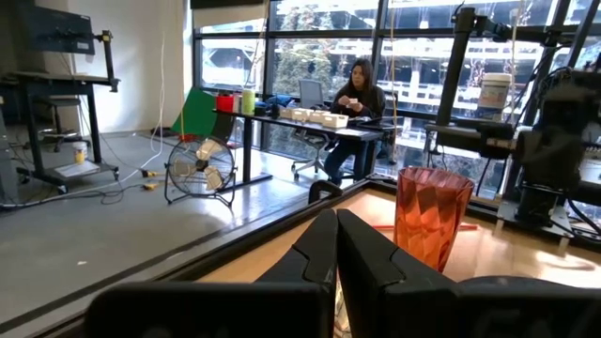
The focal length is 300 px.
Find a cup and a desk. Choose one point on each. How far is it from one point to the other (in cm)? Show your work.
Cup: at (432, 225), depth ≈ 36.8 cm
Desk: at (346, 131), depth ≈ 226.7 cm
Gap in the image plane ≈ 39.7 cm
Depth gap = 226.7 - 36.8 = 189.9 cm
Distance = √(gap in the image plane² + depth gap²) = √(39.7² + 189.9²) = 194.0 cm
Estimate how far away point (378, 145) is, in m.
2.612
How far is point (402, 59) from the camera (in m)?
3.341
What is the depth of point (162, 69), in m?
4.744
